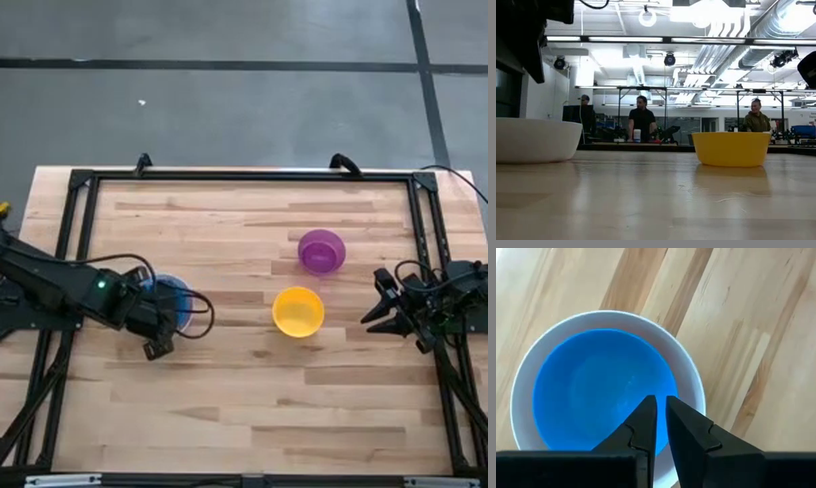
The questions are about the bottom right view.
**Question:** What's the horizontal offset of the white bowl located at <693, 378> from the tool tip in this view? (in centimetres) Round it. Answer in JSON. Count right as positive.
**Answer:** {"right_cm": 3}

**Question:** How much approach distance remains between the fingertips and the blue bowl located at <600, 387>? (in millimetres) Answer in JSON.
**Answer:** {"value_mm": 99}

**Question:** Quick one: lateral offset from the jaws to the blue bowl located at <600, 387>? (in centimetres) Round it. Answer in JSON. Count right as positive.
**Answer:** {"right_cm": -5}

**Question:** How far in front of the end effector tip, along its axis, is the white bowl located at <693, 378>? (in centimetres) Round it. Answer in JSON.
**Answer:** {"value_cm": 7}

